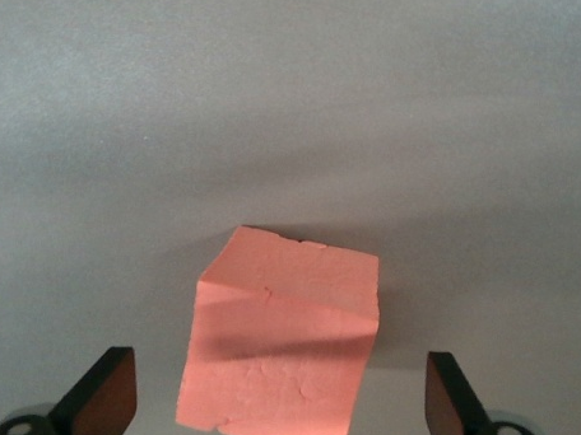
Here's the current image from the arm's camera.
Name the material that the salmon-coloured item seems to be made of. Paper
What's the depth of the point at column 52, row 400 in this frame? roughly 26.4 cm
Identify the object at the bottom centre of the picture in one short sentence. It is a creased piece of paper.
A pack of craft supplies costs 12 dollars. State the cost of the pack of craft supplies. 12 dollars
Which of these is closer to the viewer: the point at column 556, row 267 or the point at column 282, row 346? the point at column 282, row 346
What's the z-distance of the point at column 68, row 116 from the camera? roughly 21.4 cm
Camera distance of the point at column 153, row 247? roughly 22.9 cm
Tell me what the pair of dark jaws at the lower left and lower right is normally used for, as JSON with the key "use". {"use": "gripping and holding objects"}
